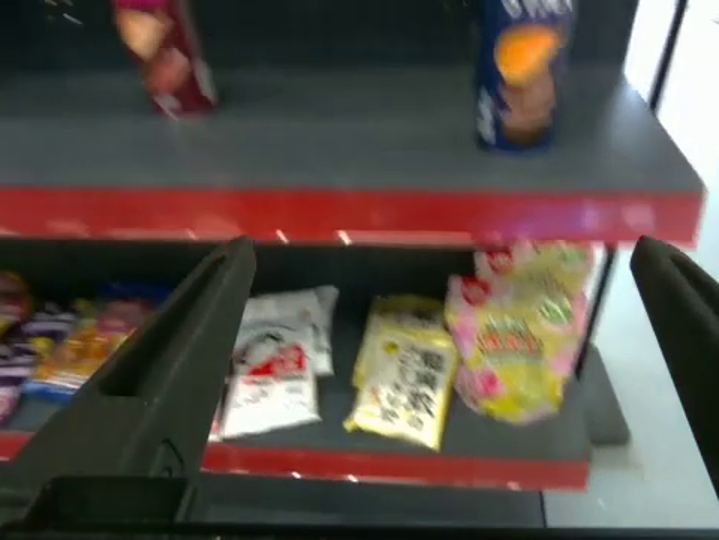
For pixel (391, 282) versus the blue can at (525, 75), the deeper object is pixel (391, 282).
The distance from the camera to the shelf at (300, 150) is 0.44 metres.
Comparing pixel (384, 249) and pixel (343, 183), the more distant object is pixel (384, 249).
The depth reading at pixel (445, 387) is 0.70 metres.
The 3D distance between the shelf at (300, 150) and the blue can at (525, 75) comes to 0.20 metres.
